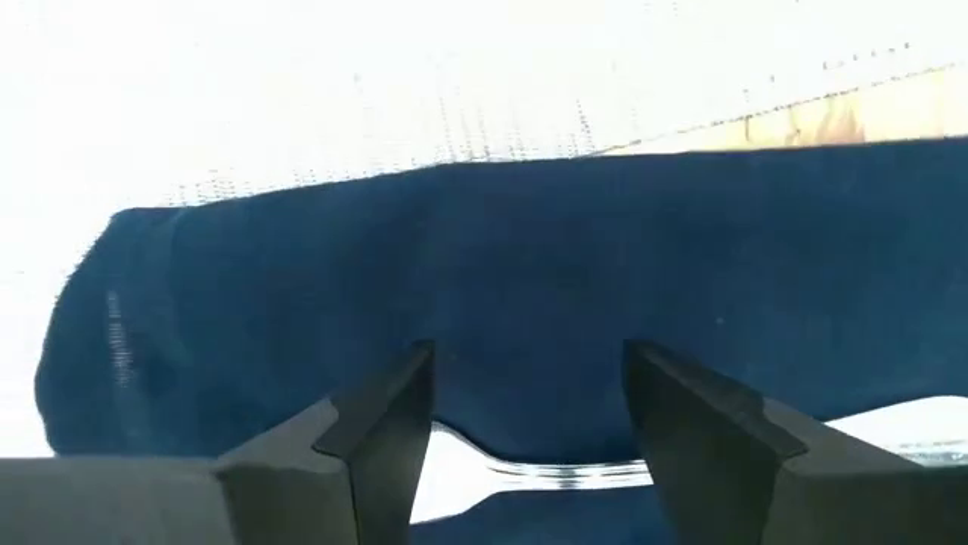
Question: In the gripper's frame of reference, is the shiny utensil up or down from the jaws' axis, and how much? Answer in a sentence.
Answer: According to the wrist camera, the shiny utensil sits relative to the claw's center line at 0.9 in down.

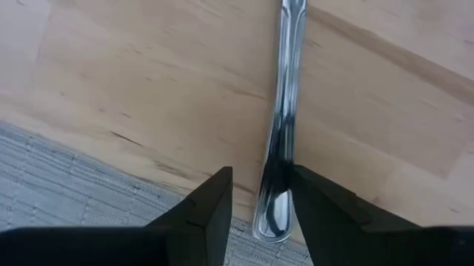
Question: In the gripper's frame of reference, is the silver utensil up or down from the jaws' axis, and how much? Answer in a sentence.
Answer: According to the wrist camera, the silver utensil sits relative to the claw's center line at 0.7 in down.

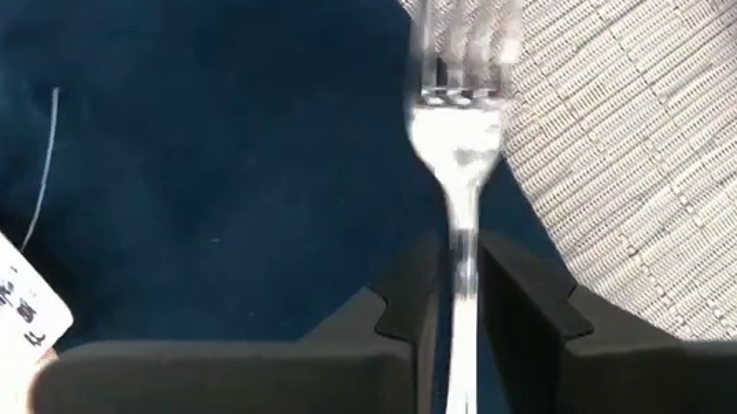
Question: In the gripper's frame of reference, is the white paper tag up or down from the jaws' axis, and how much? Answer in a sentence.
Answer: According to the wrist camera, the white paper tag sits relative to the claw's center line at 0.7 in down.

